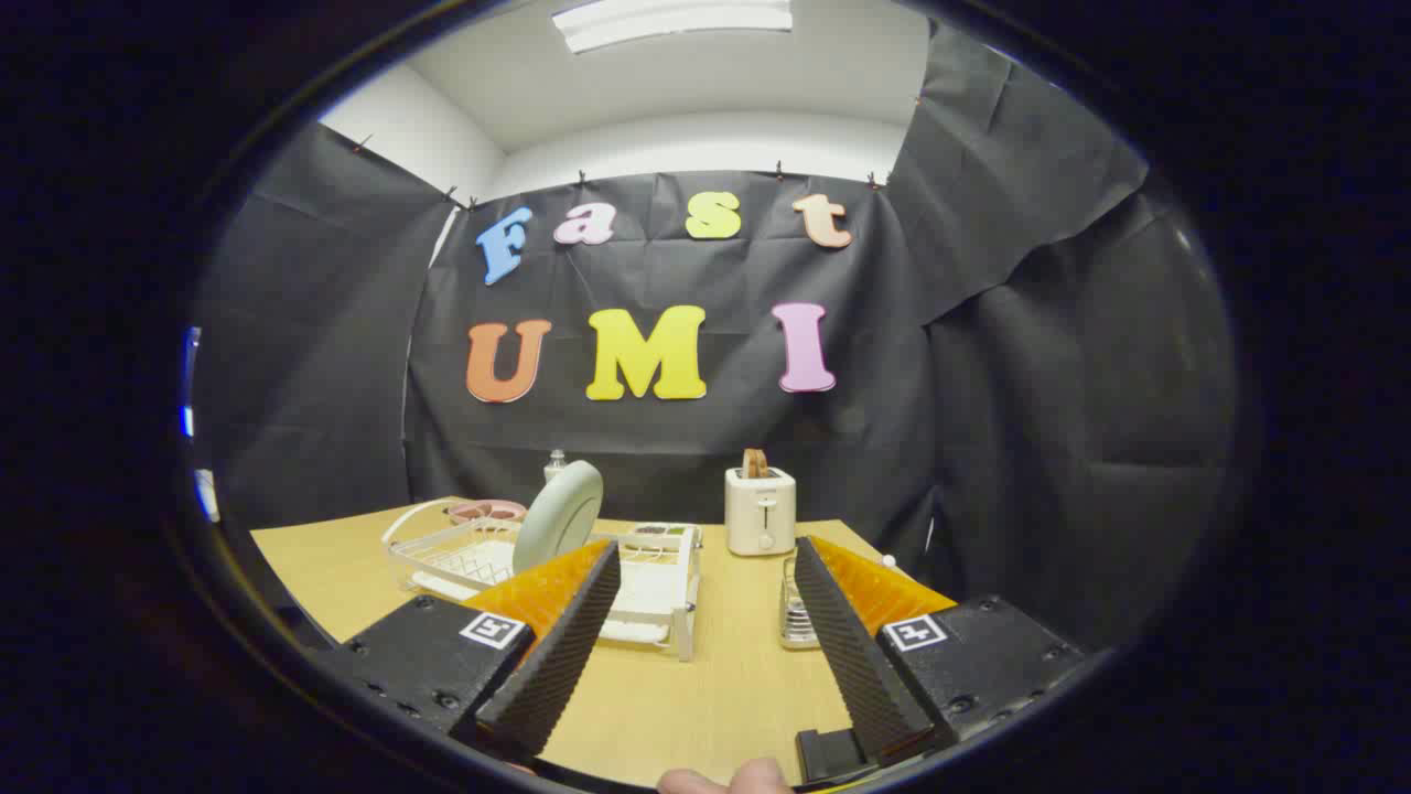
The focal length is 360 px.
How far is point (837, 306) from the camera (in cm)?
104.8
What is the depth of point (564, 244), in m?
1.040
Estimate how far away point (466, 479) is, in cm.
89.3
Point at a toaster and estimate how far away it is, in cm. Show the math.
Pixel: (756, 494)
Opposite edges: (725, 511), (795, 511)
Size in the image = 795 − 725 = 70 px
Actual size ≈ 12.4 cm
Distance = focal length × actual size / size in the image = 360 × 12.4 / 70 = 63.8 cm
